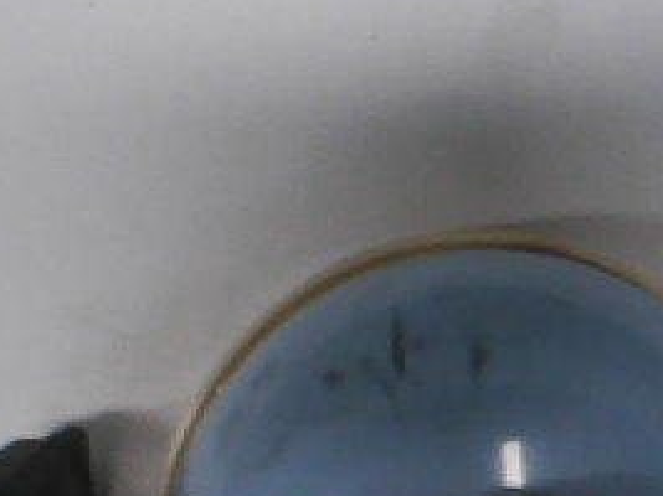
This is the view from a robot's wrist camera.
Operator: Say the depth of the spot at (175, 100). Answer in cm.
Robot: 13.5
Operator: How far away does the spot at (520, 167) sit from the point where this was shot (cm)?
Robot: 13.3
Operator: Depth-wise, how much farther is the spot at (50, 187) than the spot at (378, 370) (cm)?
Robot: 3.5
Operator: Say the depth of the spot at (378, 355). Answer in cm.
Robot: 10.0
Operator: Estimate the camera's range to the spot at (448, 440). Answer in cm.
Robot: 9.5
